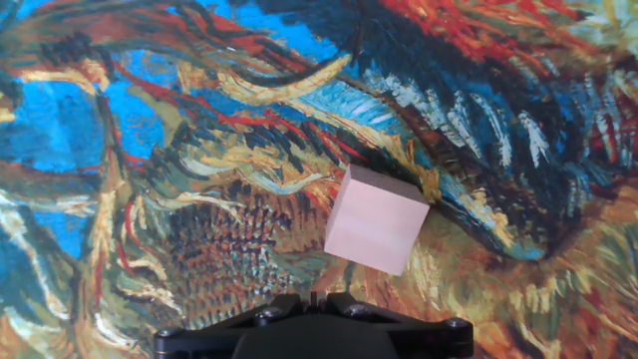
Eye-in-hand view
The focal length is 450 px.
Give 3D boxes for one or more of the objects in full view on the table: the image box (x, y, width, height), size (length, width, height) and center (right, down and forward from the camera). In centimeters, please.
1. pink cube: [324, 165, 106, 110], [6.2, 6.2, 5.7], [4.0, 2.5, 34.6] cm

